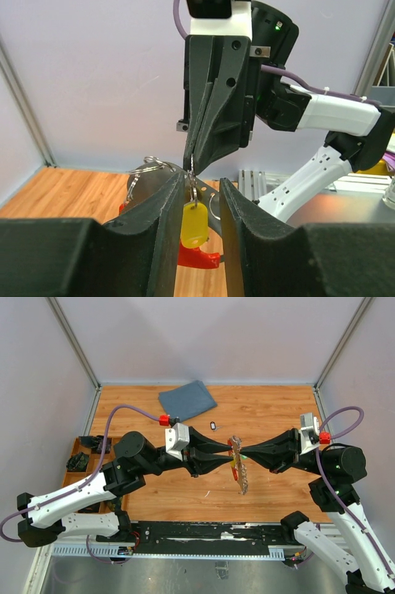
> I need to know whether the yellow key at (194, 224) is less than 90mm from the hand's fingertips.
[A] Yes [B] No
[A] Yes
